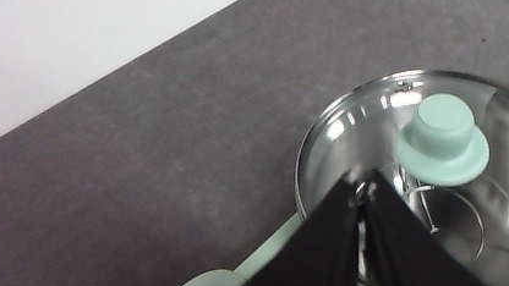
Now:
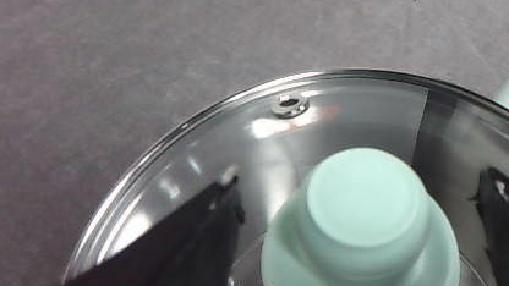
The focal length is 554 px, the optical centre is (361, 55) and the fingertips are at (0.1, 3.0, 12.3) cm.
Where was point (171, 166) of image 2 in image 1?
[351, 107]
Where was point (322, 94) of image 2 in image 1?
[420, 87]
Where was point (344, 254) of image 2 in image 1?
[434, 132]
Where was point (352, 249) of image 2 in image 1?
[438, 130]
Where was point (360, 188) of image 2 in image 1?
[443, 108]
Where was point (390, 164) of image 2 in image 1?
[457, 101]
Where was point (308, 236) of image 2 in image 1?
[418, 127]
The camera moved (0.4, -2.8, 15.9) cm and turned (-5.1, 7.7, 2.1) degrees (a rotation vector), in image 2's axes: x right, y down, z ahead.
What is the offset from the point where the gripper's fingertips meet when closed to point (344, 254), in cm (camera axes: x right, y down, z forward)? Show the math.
In image 1: (434, 132)
Lens distortion: small
With the camera's turn undone = (434, 132) rotated by (5.1, -7.7, -2.1) degrees = (361, 80)
Disparity in y = 80 − 254 = -174 px
Pixels from centre = 80 − 55 = 25 px
Depth = (focal length × move down − pixels from centre × move ahead) / disparity = (554 × (-2.8) − 25 × 15.9) / (-174) = (-1551.2 − 397.5) / (-174) = -1948.7 / (-174) = 11.2 cm
Right of the camera = (x − centre x) × depth / focal length = (344 − 361) × 11.2 / 554 = -0.3 cm
Down from the camera = (y − centre y) × depth / focal length = (254 − 55) × 11.2 / 554 = 4.0 cm
From the fingertips = (right, down, depth) − fingertips = (-0.3, 4.0, 11.2) − (0.1, 3.0, 12.3) = (-0.4, 1.0, -1.1) cm
Between the fingers? yes
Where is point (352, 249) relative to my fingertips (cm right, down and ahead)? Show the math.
In image 1: (438, 130)
Lens distortion: small
With the camera's turn undone = (438, 130) rotated by (5.1, -7.7, -2.1) degrees = (364, 78)
Disparity in y = 78 − 249 = -171 px
Pixels from centre = 78 − 55 = 23 px
Depth = (focal length × move down − pixels from centre × move ahead) / disparity = (554 × (-2.8) − 23 × 15.9) / (-171) = (-1551.2 − 365.7) / (-171) = -1916.9 / (-171) = 11.2 cm
Right of the camera = (x − centre x) × depth / focal length = (352 − 361) × 11.2 / 554 = -0.2 cm
Down from the camera = (y − centre y) × depth / focal length = (249 − 55) × 11.2 / 554 = 3.9 cm
From the fingertips = (right, down, depth) − fingertips = (-0.2, 3.9, 11.2) − (0.1, 3.0, 12.3) = (-0.3, 0.9, -1.1) cm
Between the fingers? yes
